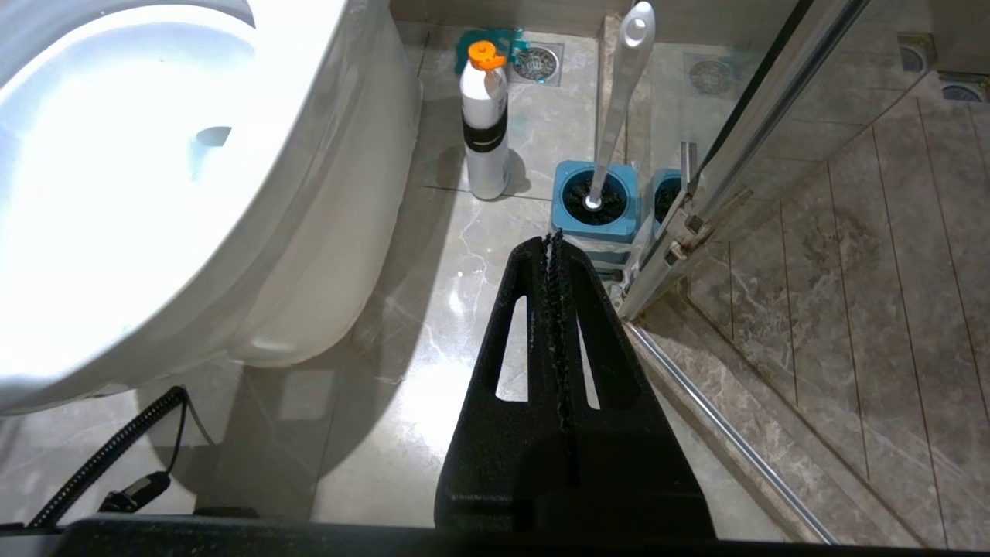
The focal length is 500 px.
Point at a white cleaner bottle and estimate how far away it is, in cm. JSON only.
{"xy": [483, 78], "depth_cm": 59.8}
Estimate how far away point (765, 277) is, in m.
0.711
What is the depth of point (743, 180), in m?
0.357
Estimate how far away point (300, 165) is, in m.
0.407
